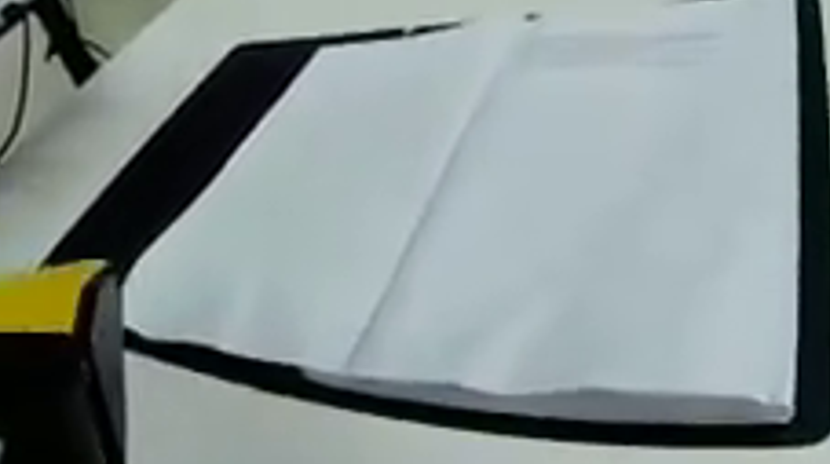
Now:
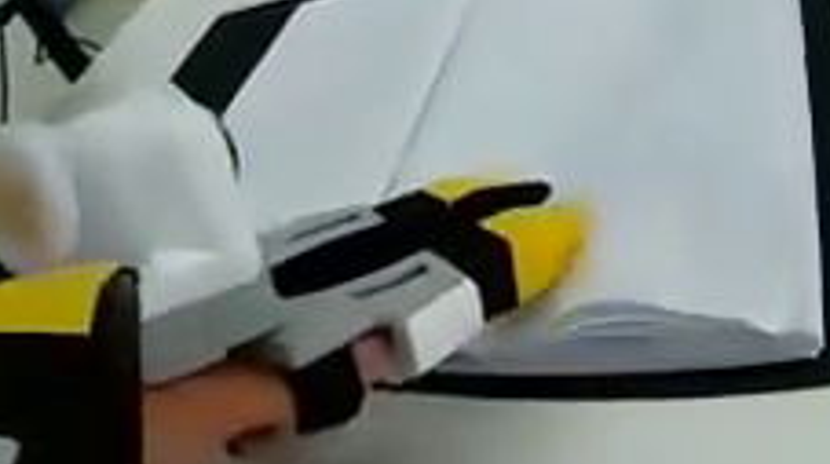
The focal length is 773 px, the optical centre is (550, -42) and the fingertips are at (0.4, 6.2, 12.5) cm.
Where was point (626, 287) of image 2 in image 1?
[616, 353]
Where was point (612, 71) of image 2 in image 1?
[621, 159]
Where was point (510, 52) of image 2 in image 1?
[526, 131]
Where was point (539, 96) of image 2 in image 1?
[553, 176]
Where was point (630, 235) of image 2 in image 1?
[625, 310]
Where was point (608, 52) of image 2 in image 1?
[619, 142]
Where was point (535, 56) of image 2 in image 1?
[550, 138]
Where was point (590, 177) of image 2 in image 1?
[591, 256]
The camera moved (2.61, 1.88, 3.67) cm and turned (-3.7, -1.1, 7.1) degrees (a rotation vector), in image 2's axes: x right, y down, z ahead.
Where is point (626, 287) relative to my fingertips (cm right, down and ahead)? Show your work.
Same point in image 1: (616, 353)
Lens distortion: too large to triangulate
Depth by eye ≈ 23.8 cm
Right of the camera ≈ 2.5 cm
Down from the camera ≈ 10.8 cm
From the fingertips = (right, down, depth) - fingertips = (2.5, 10.8, 23.8) - (0.4, 6.2, 12.5) = (2.1, 4.6, 11.3) cm
If I closed now, would that point be between the fingertips? no
